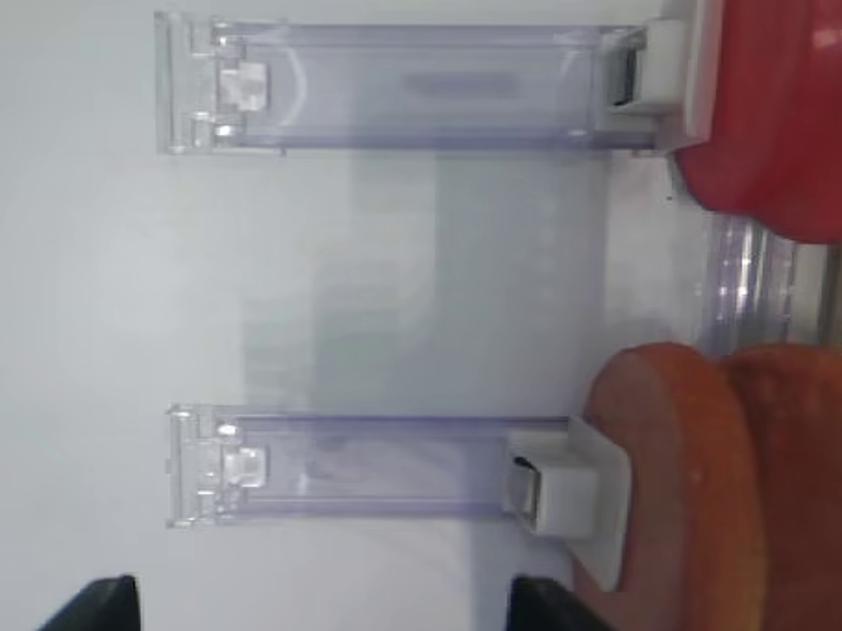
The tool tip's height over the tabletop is 17 centimeters.
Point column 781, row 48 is 7 centimeters above the tabletop.
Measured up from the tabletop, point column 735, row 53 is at 5 centimeters.
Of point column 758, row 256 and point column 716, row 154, point column 716, row 154 is higher.
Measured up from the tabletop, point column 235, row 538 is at 0 centimeters.
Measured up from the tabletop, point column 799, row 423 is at 6 centimeters.
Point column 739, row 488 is 9 centimeters above the tabletop.
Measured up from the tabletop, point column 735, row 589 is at 10 centimeters.
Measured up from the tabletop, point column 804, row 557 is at 7 centimeters.
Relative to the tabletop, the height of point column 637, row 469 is 6 centimeters.
